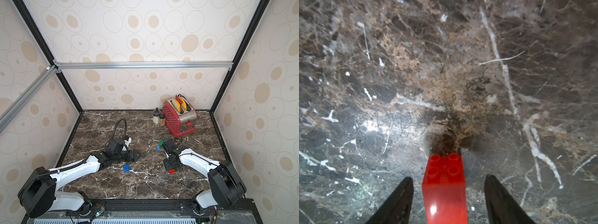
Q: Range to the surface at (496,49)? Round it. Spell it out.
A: Ten centimetres.
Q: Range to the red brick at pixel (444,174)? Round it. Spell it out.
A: Ten centimetres.
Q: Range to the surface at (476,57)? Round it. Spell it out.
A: Ten centimetres.
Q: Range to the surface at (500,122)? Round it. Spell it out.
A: Eleven centimetres.
